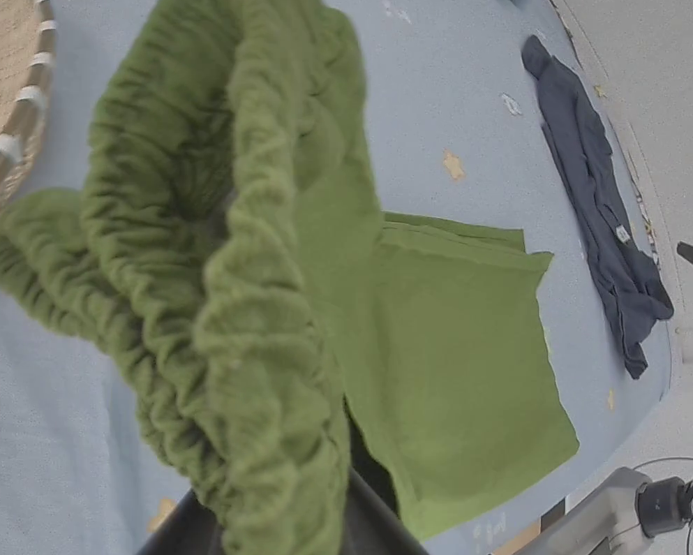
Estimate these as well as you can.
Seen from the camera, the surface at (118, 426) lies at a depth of 19 cm.
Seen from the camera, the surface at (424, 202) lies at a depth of 37 cm.
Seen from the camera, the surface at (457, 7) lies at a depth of 54 cm.
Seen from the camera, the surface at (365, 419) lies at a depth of 18 cm.
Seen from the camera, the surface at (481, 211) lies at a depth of 42 cm.
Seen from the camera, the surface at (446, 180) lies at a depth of 39 cm.
